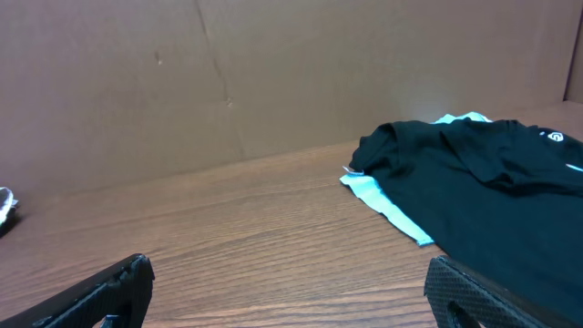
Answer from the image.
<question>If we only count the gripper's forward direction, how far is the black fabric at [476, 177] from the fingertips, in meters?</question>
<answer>0.262 metres.</answer>
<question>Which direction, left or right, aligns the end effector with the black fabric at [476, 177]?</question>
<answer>Right.</answer>
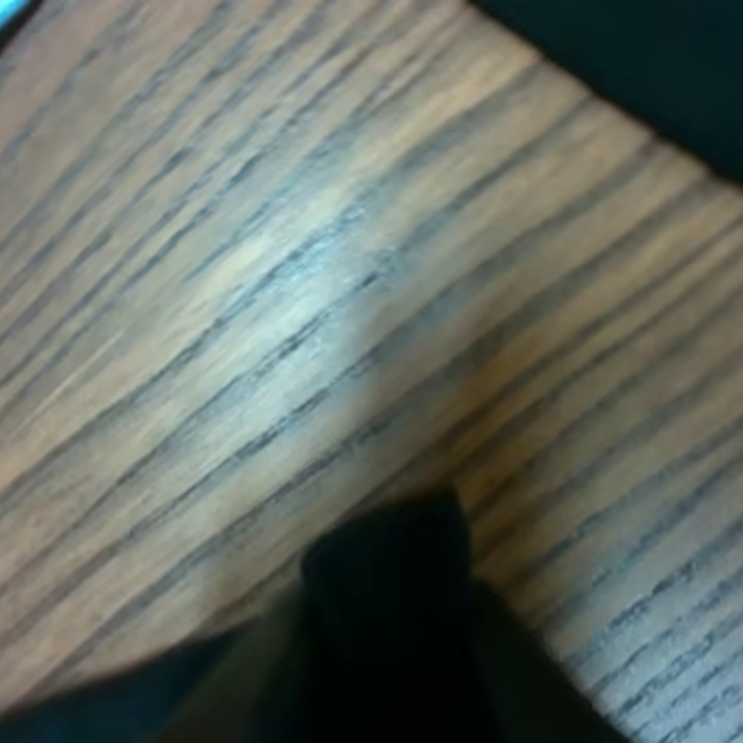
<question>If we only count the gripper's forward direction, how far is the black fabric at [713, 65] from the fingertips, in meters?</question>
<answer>0.026 metres.</answer>
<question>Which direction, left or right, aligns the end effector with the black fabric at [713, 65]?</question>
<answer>Right.</answer>
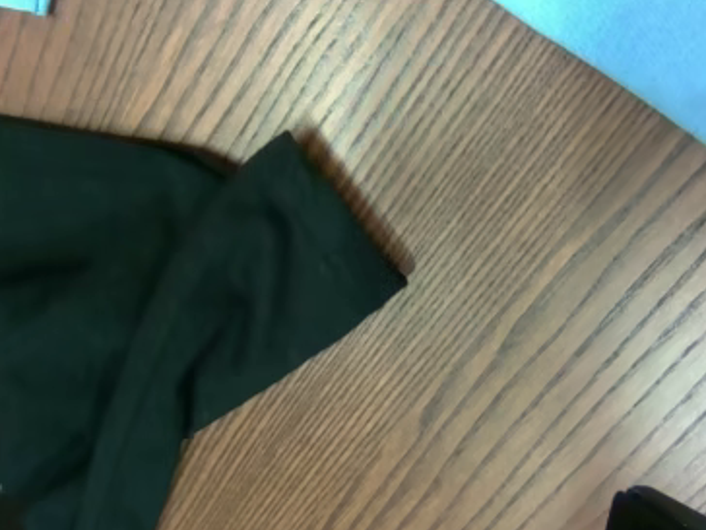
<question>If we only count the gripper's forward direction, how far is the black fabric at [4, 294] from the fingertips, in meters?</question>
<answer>0.188 metres.</answer>
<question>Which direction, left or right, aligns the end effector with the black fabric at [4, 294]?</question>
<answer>Left.</answer>
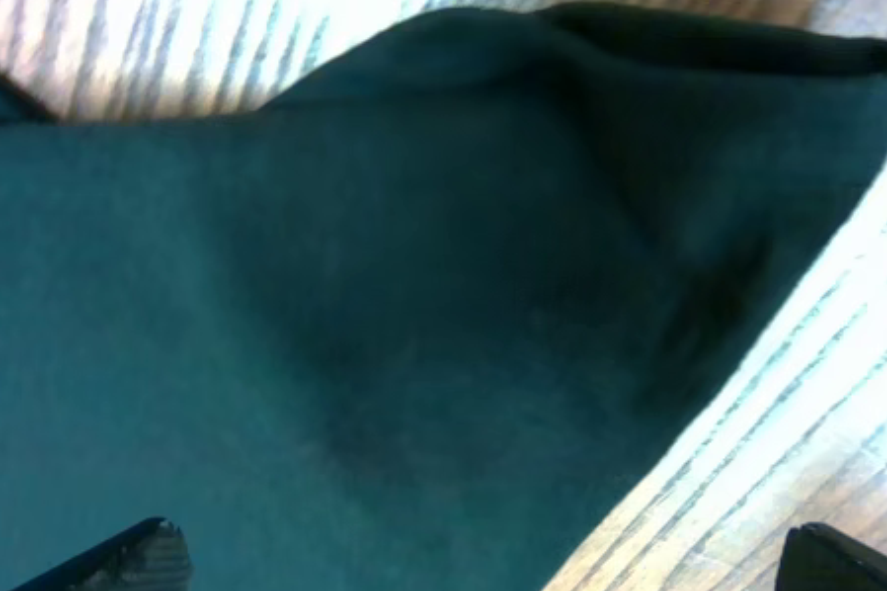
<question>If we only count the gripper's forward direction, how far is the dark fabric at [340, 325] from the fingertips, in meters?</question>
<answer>0.051 metres.</answer>
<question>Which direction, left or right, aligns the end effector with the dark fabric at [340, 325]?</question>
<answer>Left.</answer>
